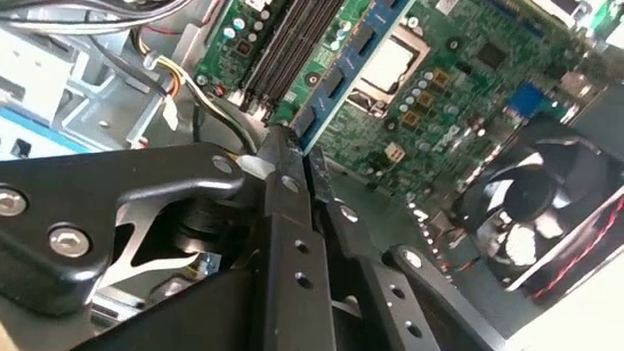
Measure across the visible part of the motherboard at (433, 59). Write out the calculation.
Actual span ≈ 26.8 cm
Edge pixels: (203, 59), (616, 59)
Span in the image = 616 − 203 = 413 px
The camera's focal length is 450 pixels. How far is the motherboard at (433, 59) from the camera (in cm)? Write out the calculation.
Distance = focal length × actual span ÷ span in the image = 450 × 26.8 ÷ 413 = 29.2 cm
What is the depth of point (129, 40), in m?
0.320
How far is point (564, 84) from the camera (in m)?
0.320
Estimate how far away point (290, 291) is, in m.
0.081
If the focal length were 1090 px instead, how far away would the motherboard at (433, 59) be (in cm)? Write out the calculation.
Distance = focal length × actual span ÷ span in the image = 1090 × 26.8 ÷ 413 = 70.7 cm
